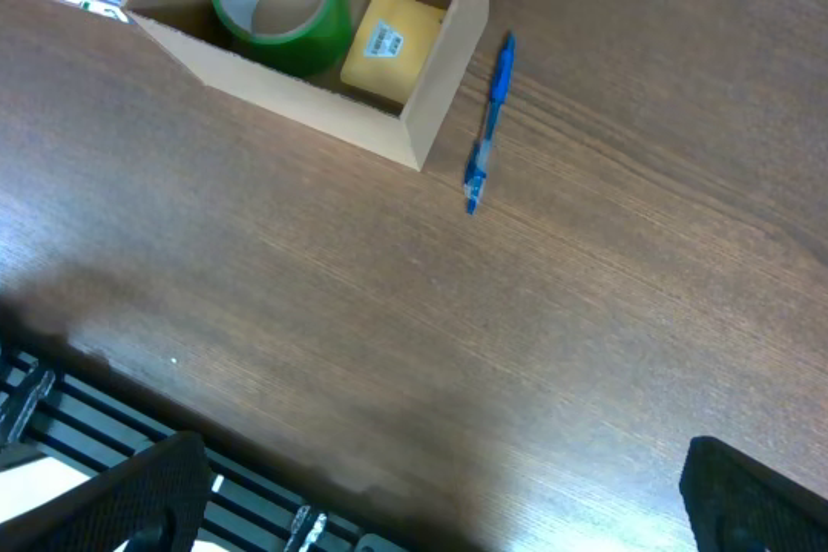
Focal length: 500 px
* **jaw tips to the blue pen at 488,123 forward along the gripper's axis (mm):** 327
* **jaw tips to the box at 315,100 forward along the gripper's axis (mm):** 261
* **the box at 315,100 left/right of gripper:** left
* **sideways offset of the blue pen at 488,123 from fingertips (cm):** right 2.9
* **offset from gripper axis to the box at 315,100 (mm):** left 86, then up 41
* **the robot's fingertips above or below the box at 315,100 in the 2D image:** below
